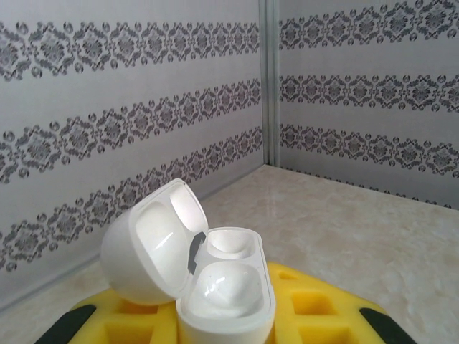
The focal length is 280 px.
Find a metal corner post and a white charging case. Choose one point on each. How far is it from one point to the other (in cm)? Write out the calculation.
Metal corner post: at (268, 107), depth ≈ 79.9 cm
White charging case: at (161, 254), depth ≈ 6.2 cm
Difference across the image ≈ 24.8 cm
Depth difference = 79.9 - 6.2 = 73.7 cm
Distance = √(difference across the image² + depth difference²) = √(24.8² + 73.7²) = 77.8 cm
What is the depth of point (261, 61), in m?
0.752
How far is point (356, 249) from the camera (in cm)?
45.8
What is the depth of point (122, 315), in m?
0.060
